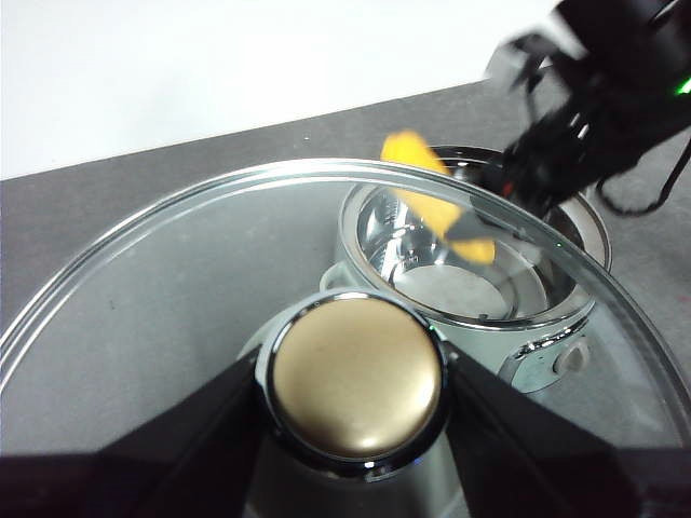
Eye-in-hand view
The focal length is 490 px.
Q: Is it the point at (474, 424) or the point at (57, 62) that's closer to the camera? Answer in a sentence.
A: The point at (474, 424) is closest.
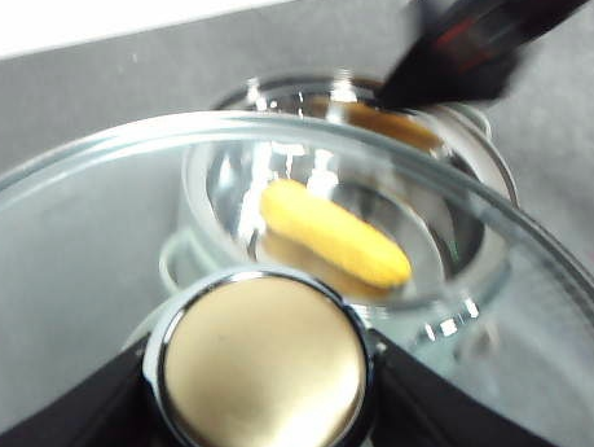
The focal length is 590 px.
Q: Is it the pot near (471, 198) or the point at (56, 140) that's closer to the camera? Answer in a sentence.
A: The pot near (471, 198) is closest.
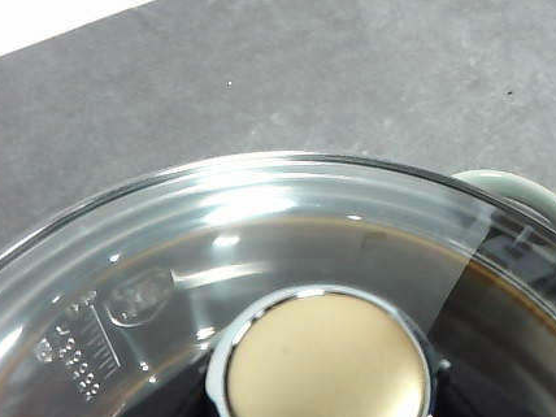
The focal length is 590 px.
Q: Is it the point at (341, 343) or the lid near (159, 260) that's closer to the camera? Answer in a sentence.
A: The point at (341, 343) is closest.
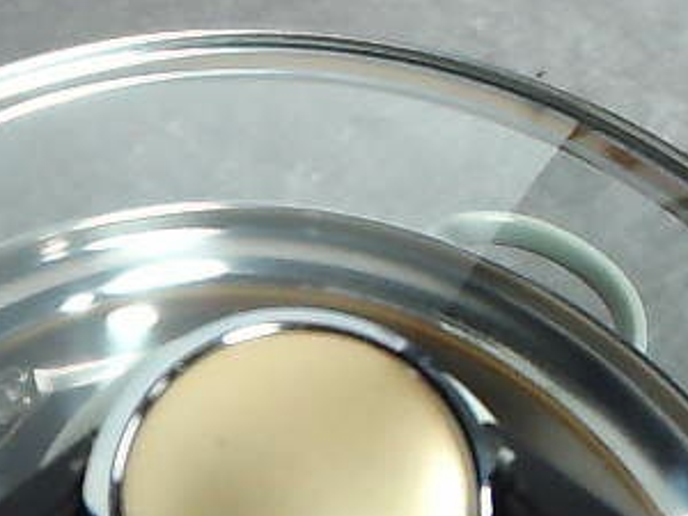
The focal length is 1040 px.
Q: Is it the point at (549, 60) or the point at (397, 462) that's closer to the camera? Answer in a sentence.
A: The point at (397, 462) is closest.
